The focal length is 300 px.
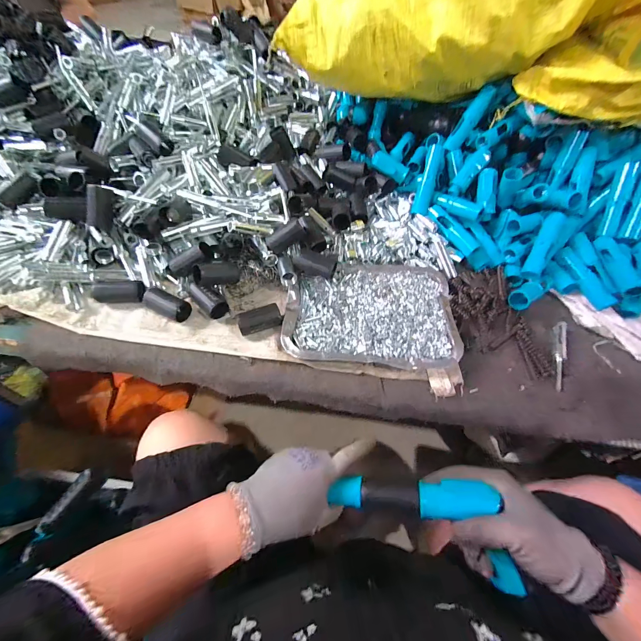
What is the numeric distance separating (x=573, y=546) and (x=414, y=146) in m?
0.71

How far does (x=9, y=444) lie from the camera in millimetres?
609

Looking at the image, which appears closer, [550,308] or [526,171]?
[550,308]

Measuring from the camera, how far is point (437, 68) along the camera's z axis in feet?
1.76

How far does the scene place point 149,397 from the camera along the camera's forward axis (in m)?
0.73

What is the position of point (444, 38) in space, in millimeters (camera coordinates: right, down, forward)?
(205, -464, 494)

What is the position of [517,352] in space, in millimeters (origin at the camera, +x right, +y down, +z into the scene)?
(298, 49, 454)

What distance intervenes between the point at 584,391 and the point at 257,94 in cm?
88.4

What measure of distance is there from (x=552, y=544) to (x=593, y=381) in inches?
10.17

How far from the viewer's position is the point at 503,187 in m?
0.53

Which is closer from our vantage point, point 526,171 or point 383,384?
point 383,384

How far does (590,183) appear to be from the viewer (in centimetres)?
54.4

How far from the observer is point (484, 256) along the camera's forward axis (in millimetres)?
553

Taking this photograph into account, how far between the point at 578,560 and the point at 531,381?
219 mm

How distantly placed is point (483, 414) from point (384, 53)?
635 mm

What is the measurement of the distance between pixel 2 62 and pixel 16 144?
0.15 metres

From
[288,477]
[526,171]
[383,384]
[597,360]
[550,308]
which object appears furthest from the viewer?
[526,171]

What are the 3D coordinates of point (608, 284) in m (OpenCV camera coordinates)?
(0.489, -0.061, 0.510)

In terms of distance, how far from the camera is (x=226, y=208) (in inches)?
19.41

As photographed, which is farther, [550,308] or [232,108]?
[232,108]

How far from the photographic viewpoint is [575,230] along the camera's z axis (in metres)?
0.55

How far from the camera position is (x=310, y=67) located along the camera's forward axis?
58.8cm

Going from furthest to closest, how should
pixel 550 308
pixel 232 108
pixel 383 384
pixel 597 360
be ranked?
pixel 232 108
pixel 550 308
pixel 597 360
pixel 383 384
